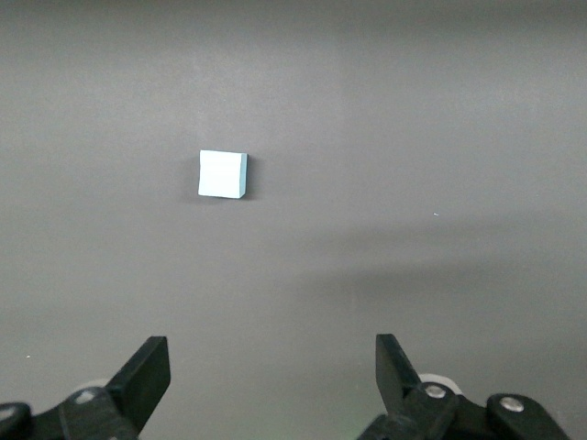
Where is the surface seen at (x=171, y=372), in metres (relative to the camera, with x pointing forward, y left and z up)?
(0.614, 0.216, -0.259)

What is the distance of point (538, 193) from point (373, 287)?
29.4 centimetres

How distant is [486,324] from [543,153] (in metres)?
0.288

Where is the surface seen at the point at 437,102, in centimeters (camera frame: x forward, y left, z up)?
(52.2, -20.8, 18.0)

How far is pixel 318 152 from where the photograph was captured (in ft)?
1.765

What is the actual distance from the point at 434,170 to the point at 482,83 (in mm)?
141

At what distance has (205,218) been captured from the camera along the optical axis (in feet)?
1.835

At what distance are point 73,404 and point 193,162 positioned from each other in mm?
473

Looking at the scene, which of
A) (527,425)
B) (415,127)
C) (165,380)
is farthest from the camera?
(415,127)

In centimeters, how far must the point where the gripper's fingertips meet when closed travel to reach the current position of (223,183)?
36.0

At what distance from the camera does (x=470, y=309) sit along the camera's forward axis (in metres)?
0.587

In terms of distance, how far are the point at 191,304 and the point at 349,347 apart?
276 millimetres

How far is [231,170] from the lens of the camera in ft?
1.605

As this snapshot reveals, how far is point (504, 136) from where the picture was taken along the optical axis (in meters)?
0.531

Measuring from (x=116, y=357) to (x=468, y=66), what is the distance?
0.729 metres

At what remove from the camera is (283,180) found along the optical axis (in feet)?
1.793

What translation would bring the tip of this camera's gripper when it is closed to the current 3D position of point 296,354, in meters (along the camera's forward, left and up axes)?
(0.441, -0.011, -0.160)

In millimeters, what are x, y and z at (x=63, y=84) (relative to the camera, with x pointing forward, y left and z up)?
(520, 343, 206)

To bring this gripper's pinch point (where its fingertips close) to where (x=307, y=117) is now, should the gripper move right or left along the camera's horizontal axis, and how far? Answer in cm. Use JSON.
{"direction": "right", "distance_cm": 2.7}

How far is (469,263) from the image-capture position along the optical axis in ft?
1.874

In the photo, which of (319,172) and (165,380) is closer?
(165,380)

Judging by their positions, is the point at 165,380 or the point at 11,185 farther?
the point at 11,185

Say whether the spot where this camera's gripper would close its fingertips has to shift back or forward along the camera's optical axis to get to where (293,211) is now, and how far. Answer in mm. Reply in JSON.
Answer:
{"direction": "forward", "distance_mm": 392}

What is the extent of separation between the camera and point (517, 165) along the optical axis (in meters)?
0.540

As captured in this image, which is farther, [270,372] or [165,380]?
[270,372]

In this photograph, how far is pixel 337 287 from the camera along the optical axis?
580 mm

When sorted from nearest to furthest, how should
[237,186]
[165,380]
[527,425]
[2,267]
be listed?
1. [527,425]
2. [165,380]
3. [237,186]
4. [2,267]
